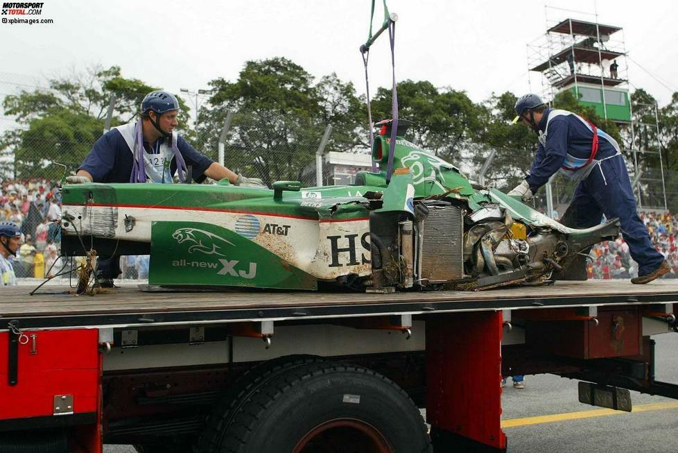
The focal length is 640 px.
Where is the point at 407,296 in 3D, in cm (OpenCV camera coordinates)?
(36, 37, 340)

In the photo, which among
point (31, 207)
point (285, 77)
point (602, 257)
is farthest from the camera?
point (285, 77)

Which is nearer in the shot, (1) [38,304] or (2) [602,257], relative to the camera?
(1) [38,304]

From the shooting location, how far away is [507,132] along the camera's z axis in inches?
1507

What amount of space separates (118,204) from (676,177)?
689 inches

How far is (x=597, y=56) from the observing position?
169ft

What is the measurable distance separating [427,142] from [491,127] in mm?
28370

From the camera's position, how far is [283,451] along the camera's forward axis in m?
2.61

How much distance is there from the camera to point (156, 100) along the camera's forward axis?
443 centimetres

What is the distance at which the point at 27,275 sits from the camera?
10008 mm

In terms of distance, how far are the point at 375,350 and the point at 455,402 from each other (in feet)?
1.65

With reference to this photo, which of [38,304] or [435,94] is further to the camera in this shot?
[435,94]

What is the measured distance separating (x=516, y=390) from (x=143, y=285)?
15.1ft

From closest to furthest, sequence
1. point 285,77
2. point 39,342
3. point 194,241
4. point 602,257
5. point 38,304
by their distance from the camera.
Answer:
point 39,342, point 38,304, point 194,241, point 602,257, point 285,77

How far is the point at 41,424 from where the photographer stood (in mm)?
2234

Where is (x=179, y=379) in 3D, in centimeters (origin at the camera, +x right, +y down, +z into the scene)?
(-76, 72, 303)

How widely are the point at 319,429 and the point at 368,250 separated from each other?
130cm

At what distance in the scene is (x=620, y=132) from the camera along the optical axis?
47.8 metres

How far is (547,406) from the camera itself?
6.42 meters

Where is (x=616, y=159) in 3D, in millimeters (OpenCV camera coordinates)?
(2437, -590, 5594)

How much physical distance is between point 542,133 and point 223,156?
5.48 m

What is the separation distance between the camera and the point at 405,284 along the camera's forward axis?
390cm

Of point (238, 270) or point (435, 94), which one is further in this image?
point (435, 94)
